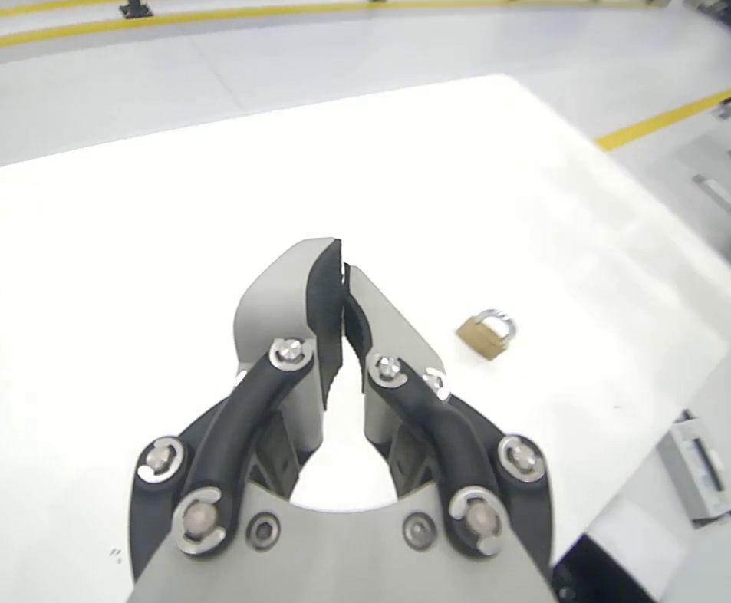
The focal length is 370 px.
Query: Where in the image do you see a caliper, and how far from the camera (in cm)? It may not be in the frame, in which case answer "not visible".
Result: not visible
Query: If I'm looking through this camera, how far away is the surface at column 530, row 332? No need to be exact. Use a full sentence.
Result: The surface at column 530, row 332 has a depth from the camera of 41 centimetres.
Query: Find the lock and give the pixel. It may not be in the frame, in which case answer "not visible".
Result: column 487, row 334
